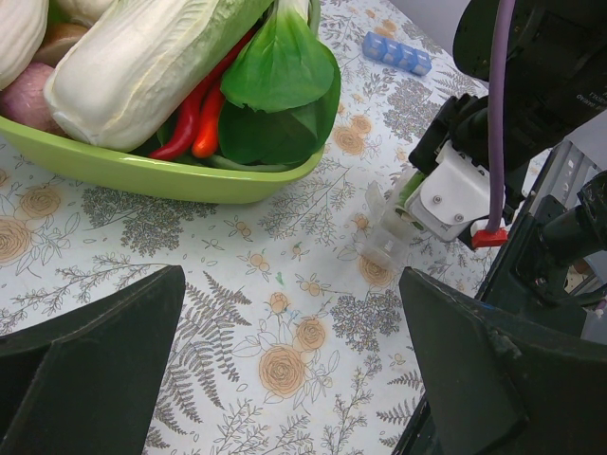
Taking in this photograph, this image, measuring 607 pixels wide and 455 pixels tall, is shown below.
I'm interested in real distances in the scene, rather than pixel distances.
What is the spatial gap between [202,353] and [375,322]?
0.16m

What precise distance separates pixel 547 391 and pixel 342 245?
0.32 meters

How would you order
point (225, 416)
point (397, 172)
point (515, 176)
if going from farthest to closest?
point (397, 172)
point (515, 176)
point (225, 416)

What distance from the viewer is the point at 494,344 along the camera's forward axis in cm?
8.1

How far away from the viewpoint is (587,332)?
466mm

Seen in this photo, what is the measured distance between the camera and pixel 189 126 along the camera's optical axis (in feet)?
0.96

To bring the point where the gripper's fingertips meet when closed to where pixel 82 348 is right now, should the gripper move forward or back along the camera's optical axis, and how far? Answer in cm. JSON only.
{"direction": "back", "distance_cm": 7.0}

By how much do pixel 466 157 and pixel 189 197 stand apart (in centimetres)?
22.6

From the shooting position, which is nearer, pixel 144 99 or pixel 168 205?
pixel 144 99

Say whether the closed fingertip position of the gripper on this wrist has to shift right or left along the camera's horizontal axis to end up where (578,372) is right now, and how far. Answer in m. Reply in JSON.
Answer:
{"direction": "right", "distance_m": 0.045}

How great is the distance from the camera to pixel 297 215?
38.3cm

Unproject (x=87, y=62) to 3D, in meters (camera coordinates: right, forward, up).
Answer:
(-0.128, 0.225, 0.103)

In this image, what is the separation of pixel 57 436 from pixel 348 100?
49.7cm

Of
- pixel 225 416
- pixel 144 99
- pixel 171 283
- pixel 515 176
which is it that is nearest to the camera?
pixel 171 283

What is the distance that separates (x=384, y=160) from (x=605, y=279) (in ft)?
1.22

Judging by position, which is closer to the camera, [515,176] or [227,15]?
[227,15]

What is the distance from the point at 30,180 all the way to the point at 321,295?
26.7cm

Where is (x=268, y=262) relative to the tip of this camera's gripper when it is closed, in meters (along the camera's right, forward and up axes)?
(-0.024, 0.197, -0.011)

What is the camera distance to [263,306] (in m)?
0.32

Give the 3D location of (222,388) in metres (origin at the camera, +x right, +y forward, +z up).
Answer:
(-0.056, 0.282, -0.120)

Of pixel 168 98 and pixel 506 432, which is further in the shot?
pixel 168 98

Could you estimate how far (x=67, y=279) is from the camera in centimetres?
27.7

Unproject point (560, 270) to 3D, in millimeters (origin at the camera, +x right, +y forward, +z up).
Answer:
(353, 491, -53)

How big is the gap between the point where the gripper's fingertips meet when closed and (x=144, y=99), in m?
0.17

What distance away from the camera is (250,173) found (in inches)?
11.19

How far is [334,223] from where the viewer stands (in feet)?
1.30

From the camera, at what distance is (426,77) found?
0.61 metres
